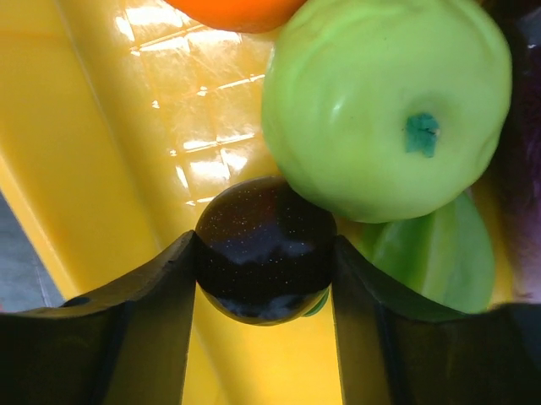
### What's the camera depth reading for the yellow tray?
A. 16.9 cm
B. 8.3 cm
A.

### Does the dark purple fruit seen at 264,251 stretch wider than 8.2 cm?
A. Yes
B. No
B.

